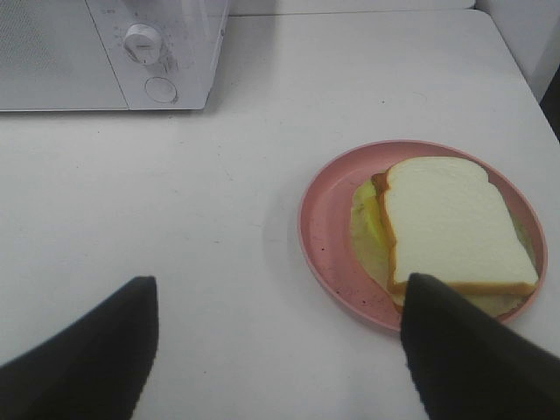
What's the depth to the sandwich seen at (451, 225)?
35.7 centimeters
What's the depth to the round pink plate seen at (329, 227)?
42.0 centimeters
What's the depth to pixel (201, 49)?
49.9 centimeters
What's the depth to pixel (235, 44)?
64.3 centimeters
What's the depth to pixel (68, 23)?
44.4 centimeters
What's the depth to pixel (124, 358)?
9.6 centimeters
